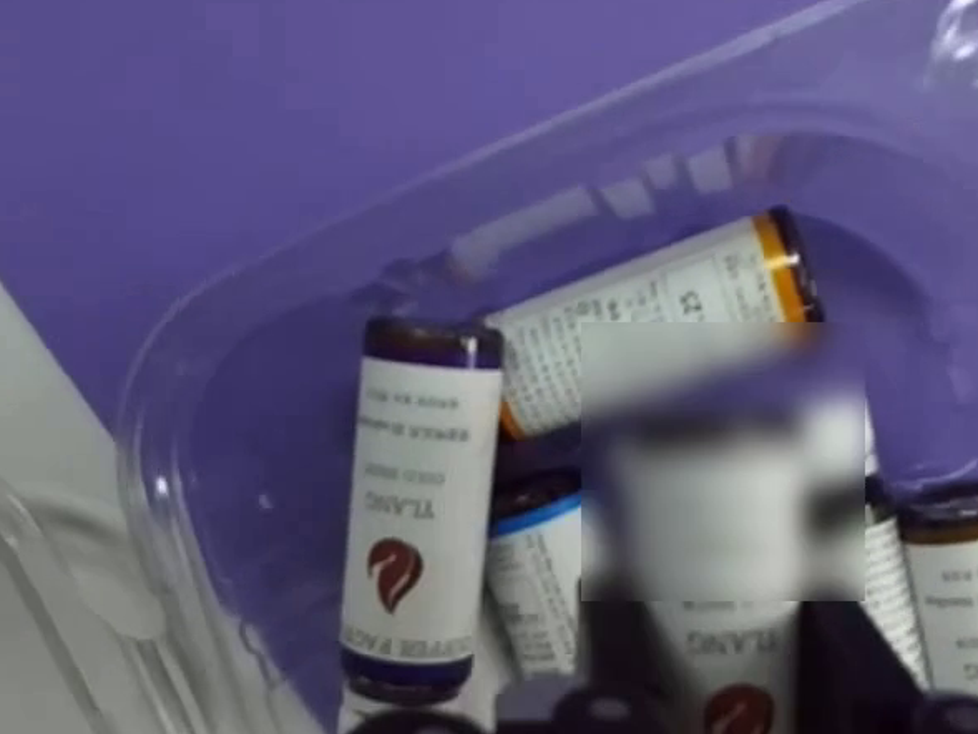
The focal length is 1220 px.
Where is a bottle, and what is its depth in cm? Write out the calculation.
Location: (427, 374)
Edges: (349, 507), (486, 520)
Apparent size = sqrt((486 - 349)**2 + (520 - 507)**2) = 138 px
Real size ~ 2.3 cm
Distance from the camera = focal length * real size / apparent size = 1220 * 2.3 / 138 = 20.3 cm
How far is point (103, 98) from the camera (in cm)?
24.4
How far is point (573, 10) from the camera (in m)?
0.224
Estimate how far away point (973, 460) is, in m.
0.229
